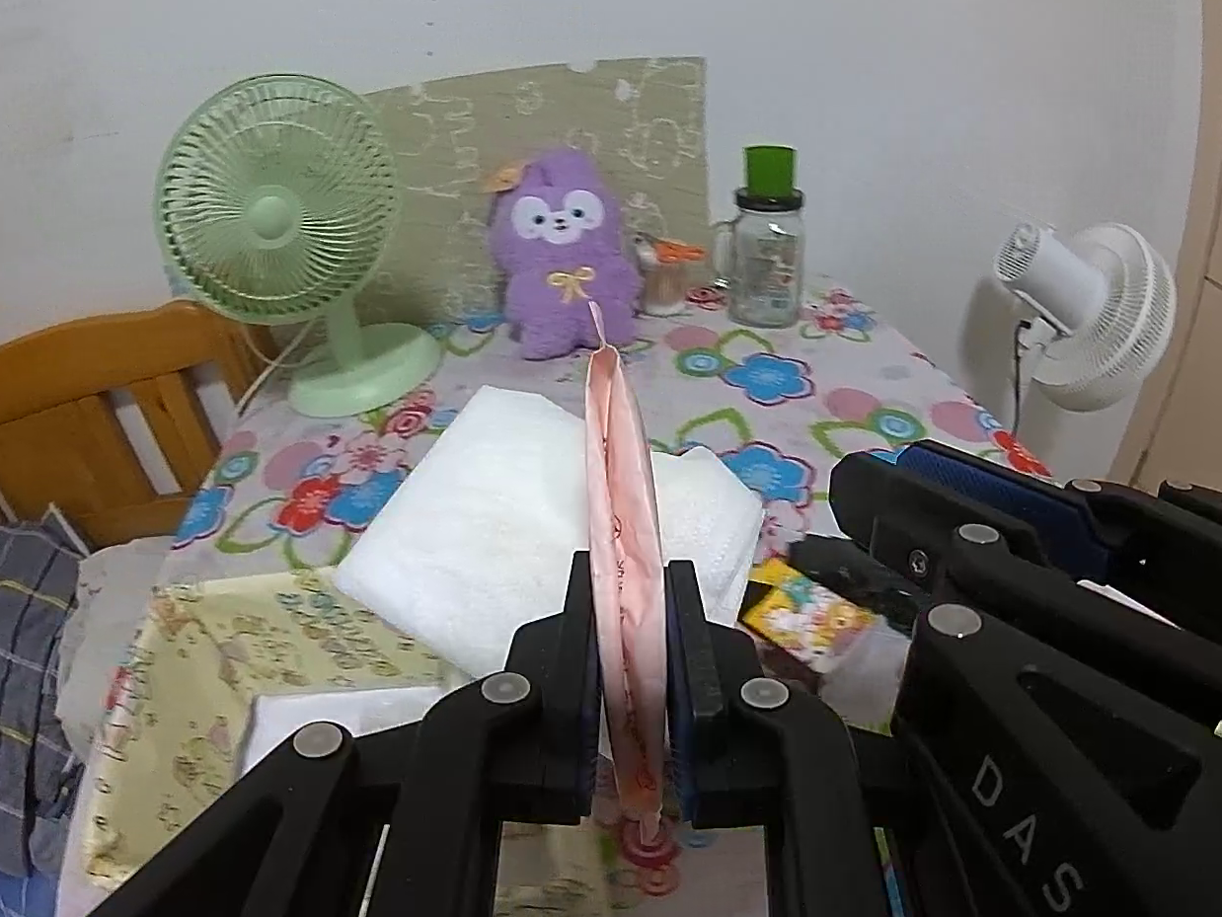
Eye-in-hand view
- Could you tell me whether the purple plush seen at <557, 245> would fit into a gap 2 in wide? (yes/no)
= no
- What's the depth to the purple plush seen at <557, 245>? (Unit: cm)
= 58
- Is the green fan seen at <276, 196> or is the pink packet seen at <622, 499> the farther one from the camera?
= green fan
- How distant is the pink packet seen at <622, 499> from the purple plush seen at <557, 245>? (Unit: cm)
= 51
